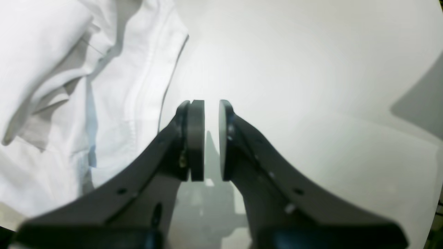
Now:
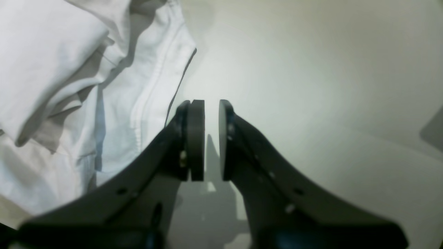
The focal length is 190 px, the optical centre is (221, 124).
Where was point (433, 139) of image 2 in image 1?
[403, 115]
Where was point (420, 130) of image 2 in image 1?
[390, 106]
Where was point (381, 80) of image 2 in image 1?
[351, 56]
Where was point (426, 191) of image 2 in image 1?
[395, 166]
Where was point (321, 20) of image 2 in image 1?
out of view
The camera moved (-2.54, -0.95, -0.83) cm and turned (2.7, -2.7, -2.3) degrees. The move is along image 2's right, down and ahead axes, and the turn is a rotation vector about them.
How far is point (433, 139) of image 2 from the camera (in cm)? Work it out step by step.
Match in image 1: (403, 115)
Lens distortion: too large to triangulate
Estimated depth ≈ 21.7 cm
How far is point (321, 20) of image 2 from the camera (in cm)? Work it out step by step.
Match in image 1: out of view, so can't triangulate
Estimated depth ≈ 20.0 cm
